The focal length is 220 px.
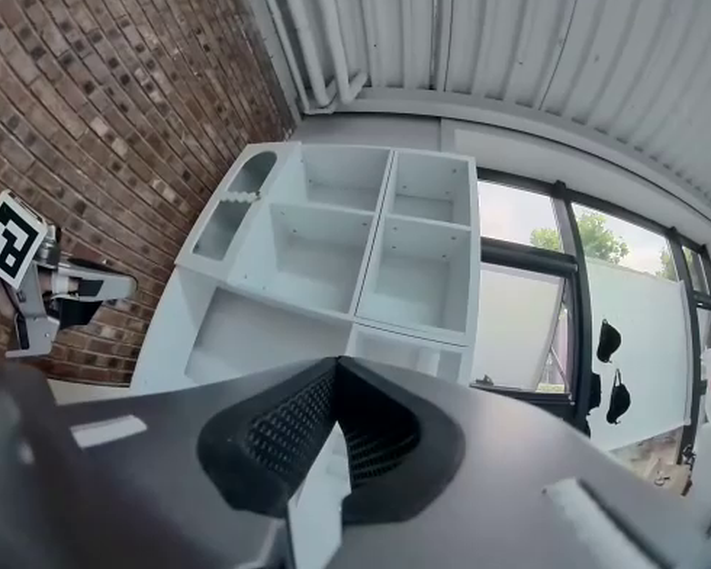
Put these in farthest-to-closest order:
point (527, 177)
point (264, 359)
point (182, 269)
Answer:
point (527, 177) → point (264, 359) → point (182, 269)

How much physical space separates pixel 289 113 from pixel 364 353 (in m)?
1.580

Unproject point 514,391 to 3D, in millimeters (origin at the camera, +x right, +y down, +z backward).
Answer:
(805, 563, -958)

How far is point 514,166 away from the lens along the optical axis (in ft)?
4.198

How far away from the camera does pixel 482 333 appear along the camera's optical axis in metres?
1.224

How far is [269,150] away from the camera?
2.577ft

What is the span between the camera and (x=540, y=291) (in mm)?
1217

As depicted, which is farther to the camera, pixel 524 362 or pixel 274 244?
pixel 524 362

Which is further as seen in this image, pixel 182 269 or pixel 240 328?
pixel 240 328

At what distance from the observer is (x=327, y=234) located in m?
0.829

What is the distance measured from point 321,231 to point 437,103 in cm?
122.1

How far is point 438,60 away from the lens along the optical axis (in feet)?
3.066

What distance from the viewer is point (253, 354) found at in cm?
85.4

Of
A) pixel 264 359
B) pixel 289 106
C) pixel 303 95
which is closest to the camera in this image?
pixel 264 359

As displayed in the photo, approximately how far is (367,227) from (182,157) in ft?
2.689

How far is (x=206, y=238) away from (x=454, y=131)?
1.537 m

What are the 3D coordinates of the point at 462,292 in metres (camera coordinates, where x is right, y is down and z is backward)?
(0.298, 0.027, -0.587)

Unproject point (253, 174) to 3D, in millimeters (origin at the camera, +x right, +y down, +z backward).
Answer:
(-437, -460, -800)

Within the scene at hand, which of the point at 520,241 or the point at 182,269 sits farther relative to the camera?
the point at 520,241

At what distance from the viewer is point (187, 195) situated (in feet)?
2.440

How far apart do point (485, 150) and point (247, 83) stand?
1574 mm

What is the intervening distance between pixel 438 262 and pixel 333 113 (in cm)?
143.0

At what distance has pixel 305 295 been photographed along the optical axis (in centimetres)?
85.2
